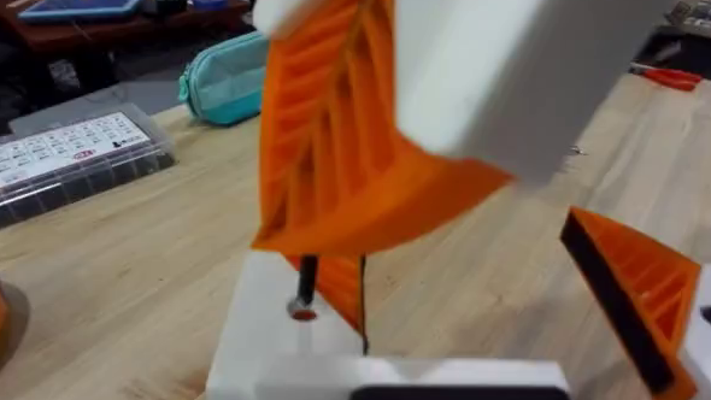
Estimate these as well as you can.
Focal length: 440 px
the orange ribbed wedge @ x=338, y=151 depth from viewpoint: 10.7 centimetres.
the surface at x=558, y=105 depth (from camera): 7.6 centimetres.
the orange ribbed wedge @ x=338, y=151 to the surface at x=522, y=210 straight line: 40.8 centimetres.
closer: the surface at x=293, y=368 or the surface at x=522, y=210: The surface at x=293, y=368.
